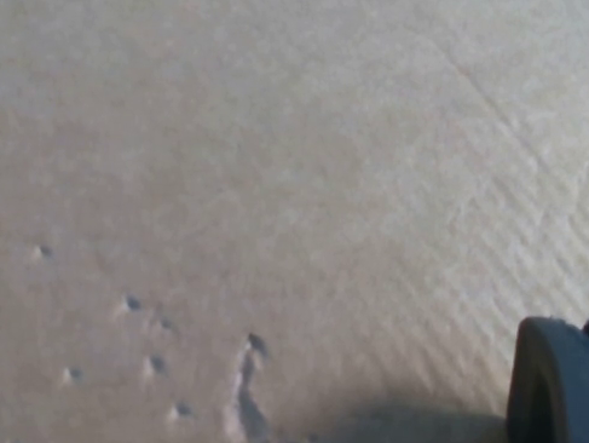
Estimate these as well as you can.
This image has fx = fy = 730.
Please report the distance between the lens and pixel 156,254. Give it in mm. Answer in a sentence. The distance between the lens and pixel 156,254 is 125 millimetres.
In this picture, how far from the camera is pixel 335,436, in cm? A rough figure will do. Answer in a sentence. The camera sees pixel 335,436 at a depth of 11 centimetres.
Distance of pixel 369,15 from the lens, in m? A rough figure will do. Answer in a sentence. Pixel 369,15 is at a depth of 0.17 metres.
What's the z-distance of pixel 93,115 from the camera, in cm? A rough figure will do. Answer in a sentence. Along the camera's viewing axis, pixel 93,115 is 14 centimetres out.
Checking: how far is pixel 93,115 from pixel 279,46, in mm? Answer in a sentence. Taking depth into account, pixel 93,115 and pixel 279,46 are 42 millimetres apart.
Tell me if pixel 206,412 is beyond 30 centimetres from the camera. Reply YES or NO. NO.
